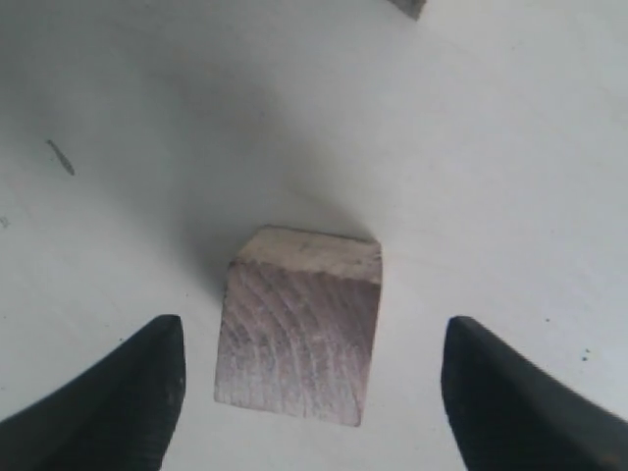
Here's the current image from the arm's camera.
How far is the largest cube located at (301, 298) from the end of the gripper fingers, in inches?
0.5 inches in a straight line.

